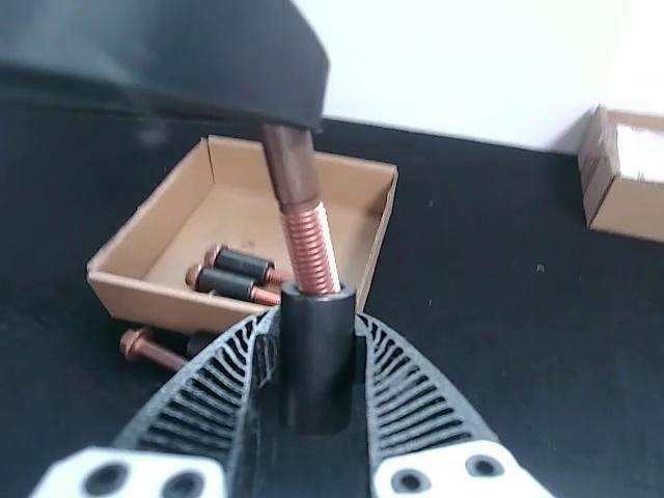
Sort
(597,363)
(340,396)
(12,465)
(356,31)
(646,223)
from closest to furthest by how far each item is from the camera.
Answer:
(340,396), (12,465), (597,363), (646,223), (356,31)

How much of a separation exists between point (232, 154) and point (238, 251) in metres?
0.095

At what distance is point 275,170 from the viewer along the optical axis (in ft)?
0.335

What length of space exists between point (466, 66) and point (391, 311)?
243 mm

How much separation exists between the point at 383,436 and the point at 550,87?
40.7 centimetres

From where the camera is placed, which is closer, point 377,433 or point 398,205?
point 377,433

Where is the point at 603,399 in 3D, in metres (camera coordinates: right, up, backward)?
(0.148, -0.086, -0.267)

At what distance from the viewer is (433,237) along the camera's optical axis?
0.363 m

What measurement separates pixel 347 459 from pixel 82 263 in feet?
0.752

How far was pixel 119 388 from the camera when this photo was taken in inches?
10.40

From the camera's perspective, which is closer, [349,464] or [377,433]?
[377,433]

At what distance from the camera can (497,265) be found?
343 mm

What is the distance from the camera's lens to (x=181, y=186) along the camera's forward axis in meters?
0.347

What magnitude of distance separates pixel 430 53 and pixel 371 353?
373mm

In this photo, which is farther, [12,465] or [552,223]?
[552,223]

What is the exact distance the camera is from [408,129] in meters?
0.472

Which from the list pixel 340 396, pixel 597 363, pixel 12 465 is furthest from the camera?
pixel 597 363

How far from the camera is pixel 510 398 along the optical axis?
26.6cm

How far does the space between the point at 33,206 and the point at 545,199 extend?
0.419 meters

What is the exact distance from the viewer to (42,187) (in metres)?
0.392

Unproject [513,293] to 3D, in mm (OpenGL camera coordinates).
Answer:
(117, -30, -324)

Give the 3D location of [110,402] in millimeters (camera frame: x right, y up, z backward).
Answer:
(-128, -84, -258)

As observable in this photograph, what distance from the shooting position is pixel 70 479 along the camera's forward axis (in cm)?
6.8
